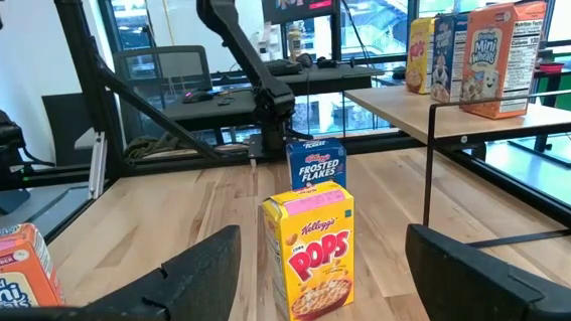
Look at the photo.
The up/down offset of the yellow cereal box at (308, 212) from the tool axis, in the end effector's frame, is 0.06 meters down.
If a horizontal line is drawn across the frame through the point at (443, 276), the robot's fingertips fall above it.
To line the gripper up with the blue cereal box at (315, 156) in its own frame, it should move 0.01 meters to the right and 0.06 meters down.
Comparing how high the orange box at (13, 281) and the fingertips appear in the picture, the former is lower.
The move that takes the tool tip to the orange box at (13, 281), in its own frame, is 0.24 meters to the left, 0.11 meters down and 0.12 meters forward.
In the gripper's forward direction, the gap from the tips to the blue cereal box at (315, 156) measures 0.31 meters.
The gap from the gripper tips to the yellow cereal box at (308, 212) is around 0.16 meters.
